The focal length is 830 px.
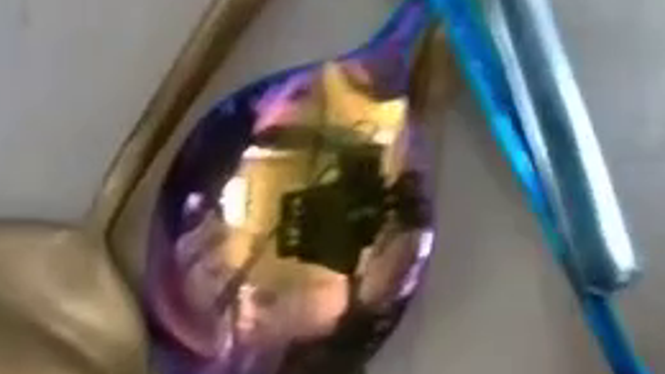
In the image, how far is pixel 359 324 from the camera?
5.43 inches

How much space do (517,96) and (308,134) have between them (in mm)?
34

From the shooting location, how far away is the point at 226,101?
14.2cm

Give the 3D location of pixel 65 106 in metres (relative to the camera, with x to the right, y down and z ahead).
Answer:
(-0.044, -0.013, 0.156)

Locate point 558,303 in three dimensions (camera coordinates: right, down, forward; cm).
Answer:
(3.9, 2.0, 14.1)

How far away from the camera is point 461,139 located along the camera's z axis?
5.63 inches

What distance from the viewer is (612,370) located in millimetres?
134

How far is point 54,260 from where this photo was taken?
0.485ft

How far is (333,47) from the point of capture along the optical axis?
0.482ft

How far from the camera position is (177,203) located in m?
0.14

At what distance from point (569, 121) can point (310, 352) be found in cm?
5.6

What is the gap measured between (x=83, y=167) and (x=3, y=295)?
0.03 meters

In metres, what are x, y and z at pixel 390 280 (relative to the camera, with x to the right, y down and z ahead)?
(0.010, 0.015, 0.138)

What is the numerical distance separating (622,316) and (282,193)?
0.202 ft

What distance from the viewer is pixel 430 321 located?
145 millimetres

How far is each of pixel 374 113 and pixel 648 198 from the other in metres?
0.05

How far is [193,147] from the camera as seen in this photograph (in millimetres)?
142
